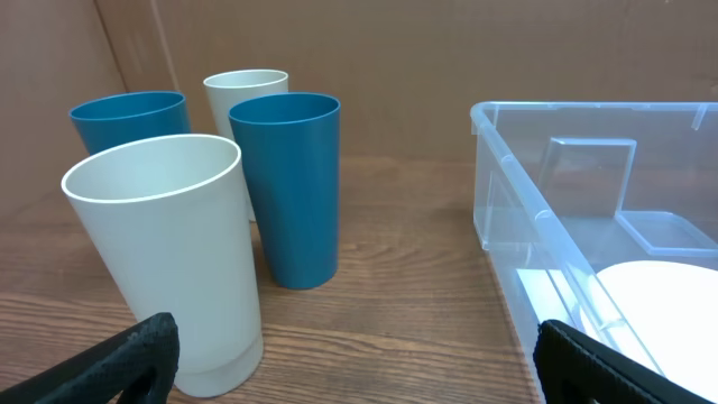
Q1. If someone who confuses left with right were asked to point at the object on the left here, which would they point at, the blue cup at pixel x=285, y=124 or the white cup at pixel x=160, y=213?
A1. the blue cup

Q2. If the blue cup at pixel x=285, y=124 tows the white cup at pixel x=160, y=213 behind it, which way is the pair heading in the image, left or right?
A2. right

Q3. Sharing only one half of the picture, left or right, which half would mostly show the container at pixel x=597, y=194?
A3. right

